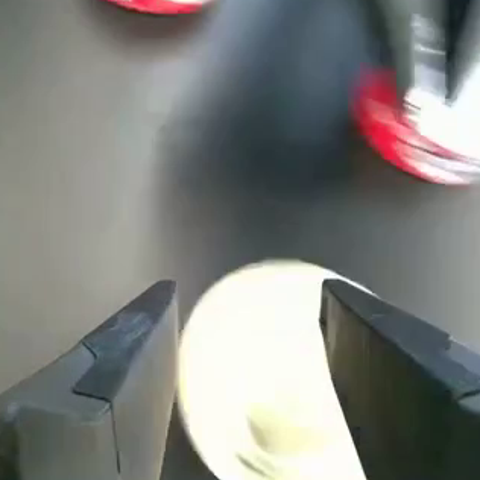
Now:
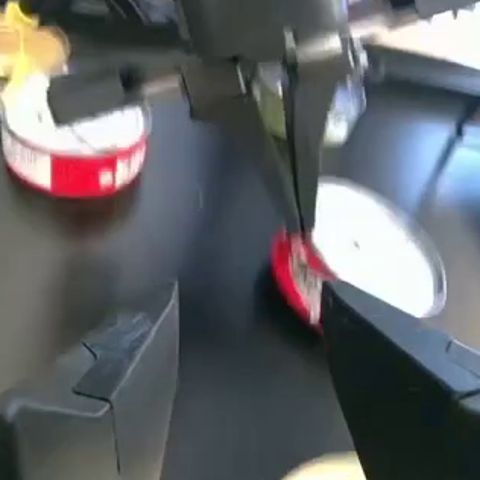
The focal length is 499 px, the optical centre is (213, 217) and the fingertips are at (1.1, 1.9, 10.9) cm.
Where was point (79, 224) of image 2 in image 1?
[150, 37]
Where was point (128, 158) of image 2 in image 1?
out of view
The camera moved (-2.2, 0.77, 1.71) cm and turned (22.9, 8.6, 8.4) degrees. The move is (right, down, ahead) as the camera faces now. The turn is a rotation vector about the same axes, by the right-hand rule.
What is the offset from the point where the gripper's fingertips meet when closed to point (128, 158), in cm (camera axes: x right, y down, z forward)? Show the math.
Match in image 1: out of view, so can't triangulate
Depth by eye ≈ 27.1 cm
Right of the camera = (x − centre x) × depth / focal length = (128 − 213) × 27.1 / 499 = -4.6 cm
Down from the camera = (y − centre y) × depth / focal length = (158 − 217) × 27.1 / 499 = -3.2 cm
From the fingertips = (right, down, depth) − fingertips = (-4.6, -3.2, 27.1) − (1.1, 1.9, 10.9) = (-5.7, -5.1, 16.2) cm
Between the fingers? no
